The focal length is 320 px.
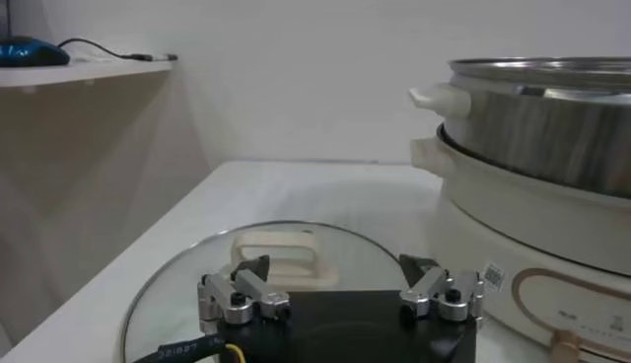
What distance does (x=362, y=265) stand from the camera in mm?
370

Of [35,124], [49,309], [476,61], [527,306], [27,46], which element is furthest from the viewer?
[49,309]

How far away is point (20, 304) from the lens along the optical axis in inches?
39.19

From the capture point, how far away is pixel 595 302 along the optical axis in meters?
0.228

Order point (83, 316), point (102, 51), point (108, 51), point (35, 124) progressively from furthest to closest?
1. point (35, 124)
2. point (102, 51)
3. point (108, 51)
4. point (83, 316)

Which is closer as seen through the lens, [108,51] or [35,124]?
[108,51]

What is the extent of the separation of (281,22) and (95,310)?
541 millimetres

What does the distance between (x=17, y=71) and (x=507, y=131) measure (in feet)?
1.730

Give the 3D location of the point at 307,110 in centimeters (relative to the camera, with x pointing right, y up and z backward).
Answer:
(-2.4, 15.2, -67.0)

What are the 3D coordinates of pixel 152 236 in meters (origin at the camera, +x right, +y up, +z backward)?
(-0.229, -0.071, -0.443)

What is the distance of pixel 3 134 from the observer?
756mm

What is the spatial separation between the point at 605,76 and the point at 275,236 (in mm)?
264

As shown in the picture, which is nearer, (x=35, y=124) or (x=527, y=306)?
(x=527, y=306)

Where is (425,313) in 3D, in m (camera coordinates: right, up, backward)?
(0.051, -0.061, -0.153)

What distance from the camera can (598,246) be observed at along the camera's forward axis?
21.8 cm

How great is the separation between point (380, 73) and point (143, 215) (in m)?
0.660

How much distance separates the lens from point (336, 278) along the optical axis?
0.317m

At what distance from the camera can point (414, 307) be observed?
0.152 meters

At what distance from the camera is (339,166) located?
2.220 feet

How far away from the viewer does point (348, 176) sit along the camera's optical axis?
631 mm

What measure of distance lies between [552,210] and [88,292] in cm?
44.1

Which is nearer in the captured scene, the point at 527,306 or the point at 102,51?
the point at 527,306

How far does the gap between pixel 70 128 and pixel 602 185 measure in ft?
3.046
